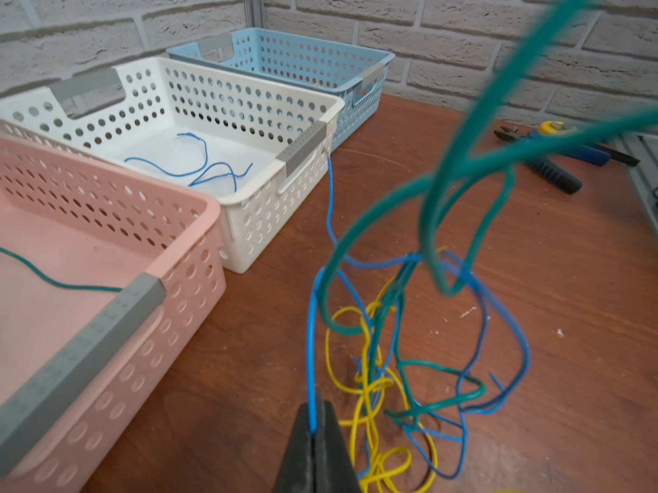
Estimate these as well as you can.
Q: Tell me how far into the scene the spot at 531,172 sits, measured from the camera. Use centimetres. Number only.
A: 39.5
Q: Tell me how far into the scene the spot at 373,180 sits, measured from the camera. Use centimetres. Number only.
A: 35.4
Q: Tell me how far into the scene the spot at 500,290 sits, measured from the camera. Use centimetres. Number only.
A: 25.3
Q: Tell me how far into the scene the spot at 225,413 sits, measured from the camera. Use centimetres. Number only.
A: 16.8
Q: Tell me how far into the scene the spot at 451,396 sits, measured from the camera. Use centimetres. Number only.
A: 18.7
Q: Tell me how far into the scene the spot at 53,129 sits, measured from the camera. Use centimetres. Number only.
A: 28.8
